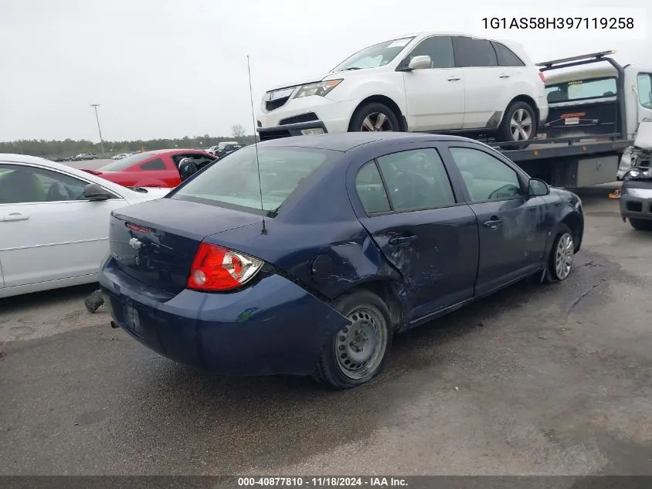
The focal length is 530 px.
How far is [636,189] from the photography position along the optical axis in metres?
7.10

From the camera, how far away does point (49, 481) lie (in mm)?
2458

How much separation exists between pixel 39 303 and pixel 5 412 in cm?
226

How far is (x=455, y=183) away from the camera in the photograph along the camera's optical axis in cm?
392

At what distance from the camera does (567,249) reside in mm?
5201

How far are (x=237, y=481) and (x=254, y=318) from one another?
748mm

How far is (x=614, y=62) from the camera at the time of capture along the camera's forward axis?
959 cm

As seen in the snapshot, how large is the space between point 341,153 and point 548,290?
110 inches

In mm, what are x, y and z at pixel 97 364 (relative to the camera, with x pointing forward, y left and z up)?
(3716, 1595, -836)

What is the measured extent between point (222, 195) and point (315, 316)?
110cm

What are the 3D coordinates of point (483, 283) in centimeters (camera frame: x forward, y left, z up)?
(407, -120, -30)

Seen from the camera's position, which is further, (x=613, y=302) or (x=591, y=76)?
(x=591, y=76)

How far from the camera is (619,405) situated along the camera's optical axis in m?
2.97

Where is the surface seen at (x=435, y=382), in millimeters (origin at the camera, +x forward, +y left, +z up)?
(3296, -678, -857)

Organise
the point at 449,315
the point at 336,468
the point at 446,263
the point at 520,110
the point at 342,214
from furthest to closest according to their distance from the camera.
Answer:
the point at 520,110 > the point at 449,315 > the point at 446,263 > the point at 342,214 > the point at 336,468

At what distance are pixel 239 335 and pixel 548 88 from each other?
10291mm

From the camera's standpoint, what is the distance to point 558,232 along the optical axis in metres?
5.01

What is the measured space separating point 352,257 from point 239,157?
1.36 metres

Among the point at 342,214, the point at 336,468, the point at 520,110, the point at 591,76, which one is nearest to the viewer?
the point at 336,468

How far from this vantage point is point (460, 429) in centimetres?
279

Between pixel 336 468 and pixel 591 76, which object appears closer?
pixel 336 468

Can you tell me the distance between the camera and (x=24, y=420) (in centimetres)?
301

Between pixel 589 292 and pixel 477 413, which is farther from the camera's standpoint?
pixel 589 292
